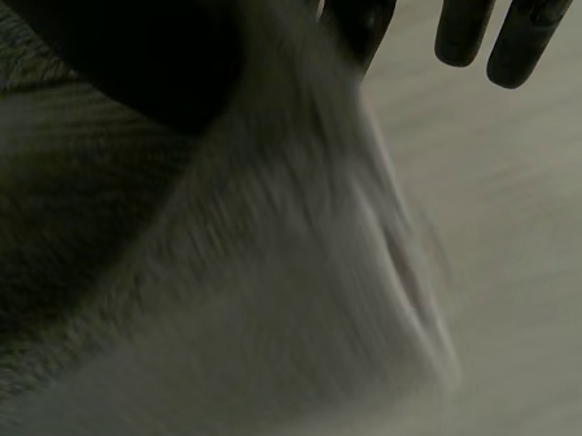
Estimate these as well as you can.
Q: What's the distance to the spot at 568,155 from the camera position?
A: 51.1 centimeters.
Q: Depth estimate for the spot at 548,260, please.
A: The spot at 548,260 sits about 50.3 centimeters away.
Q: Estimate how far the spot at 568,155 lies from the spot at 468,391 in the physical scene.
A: Close to 26.0 centimeters.
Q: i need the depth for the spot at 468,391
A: It's 50.2 centimeters away.
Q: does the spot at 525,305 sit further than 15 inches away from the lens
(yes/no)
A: yes
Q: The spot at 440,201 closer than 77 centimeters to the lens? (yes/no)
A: yes
